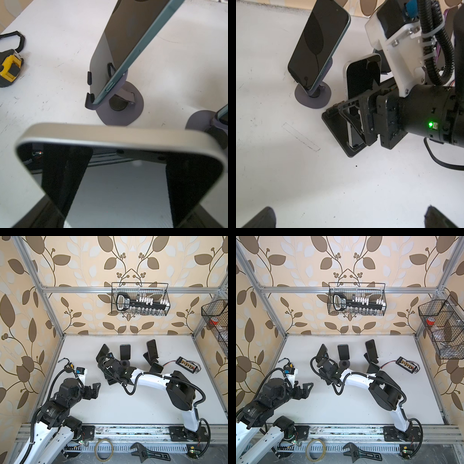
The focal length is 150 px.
Q1. Should the TCP slide left or right to align with the grey round stand at column 312, row 100?
A1. left

Q2. how much distance between gripper fingers and the silver-edged phone at column 363, row 76
A rough figure will do.
A2. 182mm

Q3. how much to nudge the hand left or right for the black phone stand at column 336, row 130
A rough figure will do.
A3. 29mm to the left

Q4. Along the tool's pointing axis, how far past the tip is the black phone stand at column 336, row 130? A rough figure will do.
A4. 239mm

